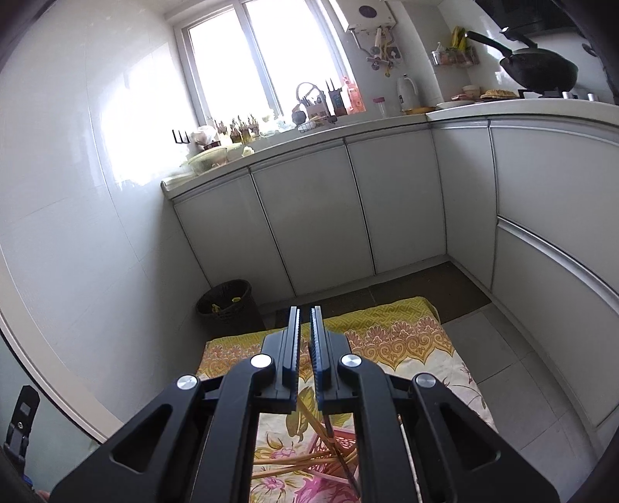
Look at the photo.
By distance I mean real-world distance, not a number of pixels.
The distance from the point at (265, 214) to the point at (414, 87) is 1162 millimeters.
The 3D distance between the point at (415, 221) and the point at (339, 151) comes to 468 millimeters.
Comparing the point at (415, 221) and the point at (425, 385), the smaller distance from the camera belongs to the point at (425, 385).
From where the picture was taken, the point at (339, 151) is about 883 millimeters away.
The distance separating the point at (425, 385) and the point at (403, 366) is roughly 417 millimeters.
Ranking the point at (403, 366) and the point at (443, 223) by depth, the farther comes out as the point at (443, 223).
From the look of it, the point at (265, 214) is 988 millimeters from the camera.
